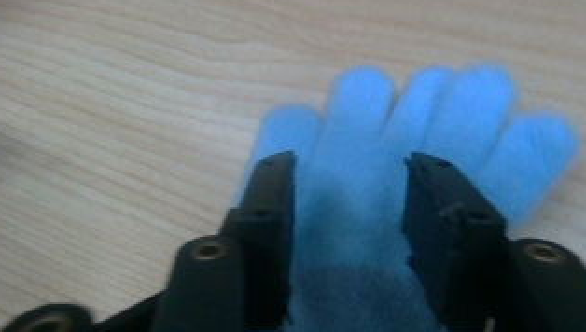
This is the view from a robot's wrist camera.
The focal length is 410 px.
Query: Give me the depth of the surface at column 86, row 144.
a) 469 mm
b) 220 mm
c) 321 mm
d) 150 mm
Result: d
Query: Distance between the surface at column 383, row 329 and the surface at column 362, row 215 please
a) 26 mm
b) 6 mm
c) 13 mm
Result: a
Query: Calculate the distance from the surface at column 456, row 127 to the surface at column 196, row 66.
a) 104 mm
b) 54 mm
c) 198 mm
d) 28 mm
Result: a
